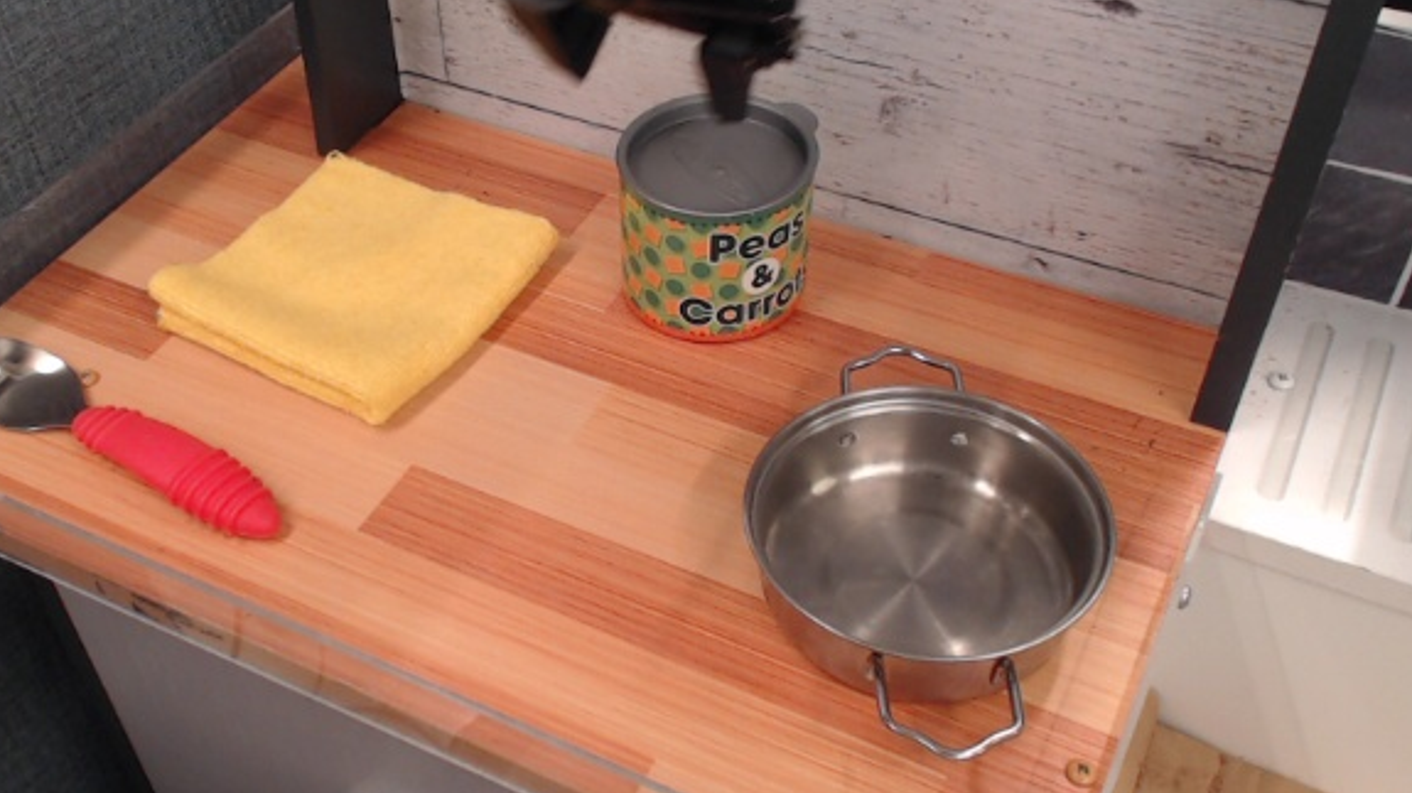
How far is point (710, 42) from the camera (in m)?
0.431
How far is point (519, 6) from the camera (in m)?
0.448
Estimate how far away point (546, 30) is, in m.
0.458
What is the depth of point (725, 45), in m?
0.426
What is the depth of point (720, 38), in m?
0.427
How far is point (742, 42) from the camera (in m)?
0.425
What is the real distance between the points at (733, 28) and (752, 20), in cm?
1.3
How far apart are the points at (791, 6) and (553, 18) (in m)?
0.084
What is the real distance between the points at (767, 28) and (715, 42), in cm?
1.5
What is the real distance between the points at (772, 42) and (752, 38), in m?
0.006
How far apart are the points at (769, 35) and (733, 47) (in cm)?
1.1
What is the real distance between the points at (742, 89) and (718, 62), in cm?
1.6
